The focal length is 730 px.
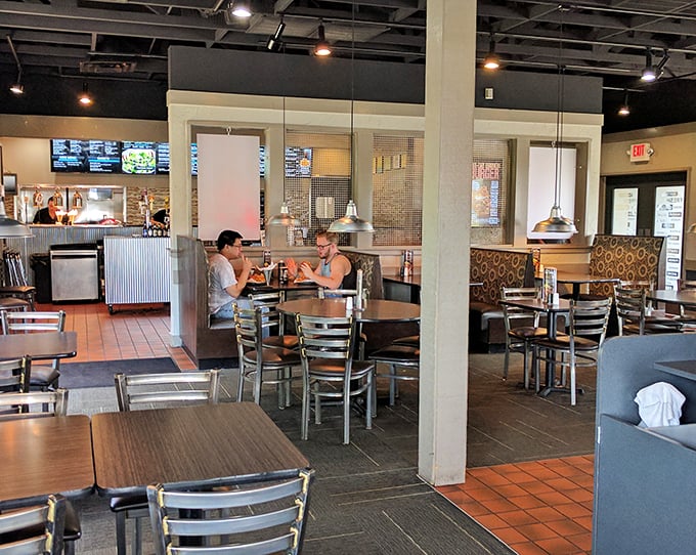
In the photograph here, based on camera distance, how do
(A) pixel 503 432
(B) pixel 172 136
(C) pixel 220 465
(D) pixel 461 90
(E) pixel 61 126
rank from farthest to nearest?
(E) pixel 61 126, (B) pixel 172 136, (A) pixel 503 432, (D) pixel 461 90, (C) pixel 220 465

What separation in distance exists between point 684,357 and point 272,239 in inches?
261

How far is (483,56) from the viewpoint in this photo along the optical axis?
396 inches

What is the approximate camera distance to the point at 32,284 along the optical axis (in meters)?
12.0

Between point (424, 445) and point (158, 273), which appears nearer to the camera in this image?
point (424, 445)

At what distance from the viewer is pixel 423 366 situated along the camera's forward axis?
4.24 metres

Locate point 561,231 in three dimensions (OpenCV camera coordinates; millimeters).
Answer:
(2152, -459, 7398)

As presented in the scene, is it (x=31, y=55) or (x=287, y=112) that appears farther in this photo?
(x=31, y=55)

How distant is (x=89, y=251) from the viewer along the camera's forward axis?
1177cm

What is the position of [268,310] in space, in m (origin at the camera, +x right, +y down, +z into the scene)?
(-0.68, 0.28, 6.28)

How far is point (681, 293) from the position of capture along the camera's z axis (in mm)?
7555

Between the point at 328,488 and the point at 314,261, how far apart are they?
5.21 meters

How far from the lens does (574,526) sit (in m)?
3.69

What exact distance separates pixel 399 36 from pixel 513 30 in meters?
1.50

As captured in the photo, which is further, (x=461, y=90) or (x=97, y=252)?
(x=97, y=252)

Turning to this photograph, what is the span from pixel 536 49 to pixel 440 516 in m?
7.59

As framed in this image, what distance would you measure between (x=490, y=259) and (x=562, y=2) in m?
2.95

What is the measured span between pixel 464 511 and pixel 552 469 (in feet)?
3.01

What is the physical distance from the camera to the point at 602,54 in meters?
10.2

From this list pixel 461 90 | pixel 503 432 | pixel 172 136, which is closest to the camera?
pixel 461 90

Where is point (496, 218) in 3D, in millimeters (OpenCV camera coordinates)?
(2090, -826, 10297)

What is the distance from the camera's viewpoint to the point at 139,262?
1111 cm

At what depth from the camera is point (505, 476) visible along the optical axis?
437cm
